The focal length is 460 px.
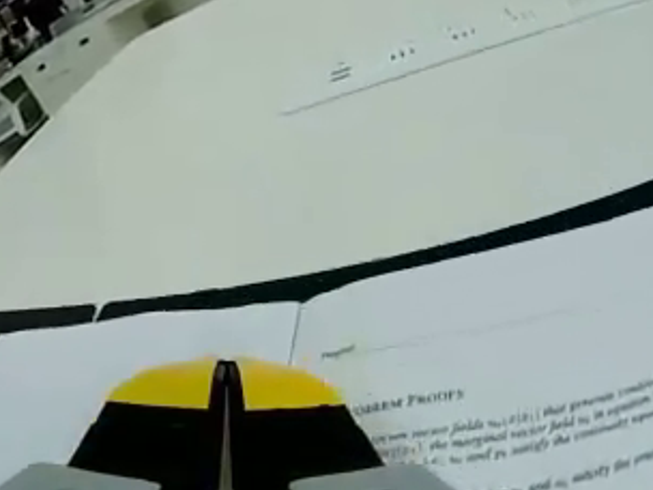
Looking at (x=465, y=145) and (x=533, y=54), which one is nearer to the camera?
(x=465, y=145)

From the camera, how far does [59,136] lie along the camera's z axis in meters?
0.482

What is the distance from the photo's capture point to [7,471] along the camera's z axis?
12.9cm

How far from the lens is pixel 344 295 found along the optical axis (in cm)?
14.1

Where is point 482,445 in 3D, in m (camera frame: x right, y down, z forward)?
(0.037, 0.046, 0.093)

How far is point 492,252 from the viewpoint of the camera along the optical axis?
13.2 cm

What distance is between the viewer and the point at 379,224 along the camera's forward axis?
17.2 cm

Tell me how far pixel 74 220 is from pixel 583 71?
321mm

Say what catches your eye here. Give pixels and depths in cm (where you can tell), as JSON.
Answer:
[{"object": "blank page", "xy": [48, 392], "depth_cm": 15.8}, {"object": "printed page", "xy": [587, 370]}]

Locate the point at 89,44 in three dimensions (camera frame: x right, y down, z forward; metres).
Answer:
(-1.225, -1.047, 1.975)

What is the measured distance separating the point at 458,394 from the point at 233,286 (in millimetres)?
102

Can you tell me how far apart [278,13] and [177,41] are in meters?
0.213

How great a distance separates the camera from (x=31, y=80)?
211.8cm

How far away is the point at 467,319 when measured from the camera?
0.119 meters

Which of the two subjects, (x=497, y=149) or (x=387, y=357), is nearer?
(x=387, y=357)

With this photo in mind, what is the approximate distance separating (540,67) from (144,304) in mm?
220

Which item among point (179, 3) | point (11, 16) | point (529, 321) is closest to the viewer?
point (529, 321)

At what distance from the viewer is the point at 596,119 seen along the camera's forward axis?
0.526ft
